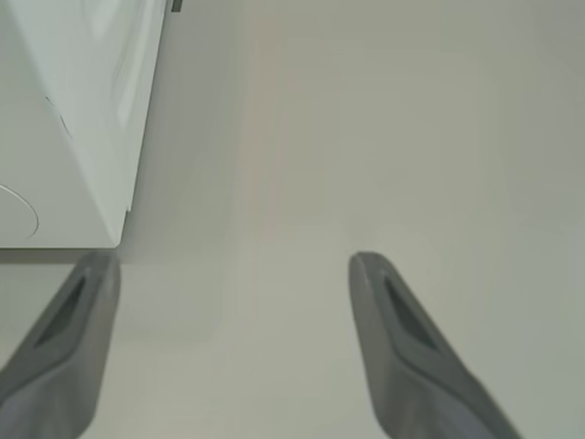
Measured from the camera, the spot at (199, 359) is 46.0 centimetres away.
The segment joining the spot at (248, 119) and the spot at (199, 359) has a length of 26.6 centimetres.
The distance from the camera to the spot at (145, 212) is 53.7 centimetres.
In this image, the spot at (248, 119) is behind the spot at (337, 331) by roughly 13.2 centimetres.
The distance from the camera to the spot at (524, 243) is 53.9 centimetres.
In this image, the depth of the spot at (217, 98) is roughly 62.8 centimetres.
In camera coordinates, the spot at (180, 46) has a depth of 67.5 centimetres.
